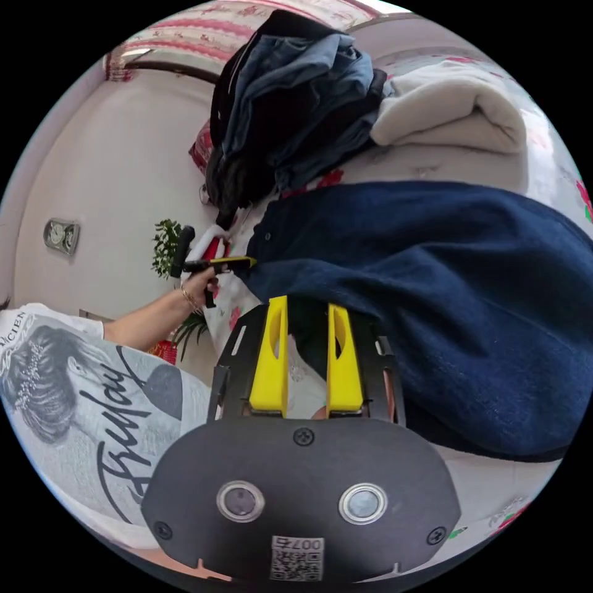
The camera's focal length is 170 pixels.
camera to the spot at x=232, y=154 longer than camera to the spot at x=249, y=352? -> yes
Looking at this photo, what's the depth of the spot at x=218, y=187? Report lengths in cm. Just the number. -> 59.8
Checking: how far is the spot at x=319, y=382 from my camera right now? Report lengths in cm. Just the number. -> 23.5
For the spot at x=312, y=183 and the spot at x=262, y=199, whose distance to the camera is larger? -> spot at x=262, y=199
